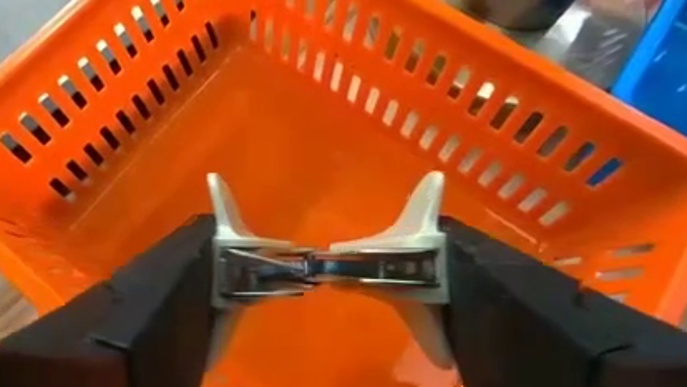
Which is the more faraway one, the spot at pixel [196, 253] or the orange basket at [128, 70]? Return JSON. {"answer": "orange basket at [128, 70]"}
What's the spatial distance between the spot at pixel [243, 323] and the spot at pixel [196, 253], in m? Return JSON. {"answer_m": 0.08}
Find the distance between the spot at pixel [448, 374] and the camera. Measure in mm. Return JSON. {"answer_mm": 162}
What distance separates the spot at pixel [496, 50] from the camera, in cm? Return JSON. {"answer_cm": 14}
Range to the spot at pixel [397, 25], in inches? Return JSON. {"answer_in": 6}
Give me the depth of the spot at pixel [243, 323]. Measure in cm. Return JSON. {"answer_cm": 16}
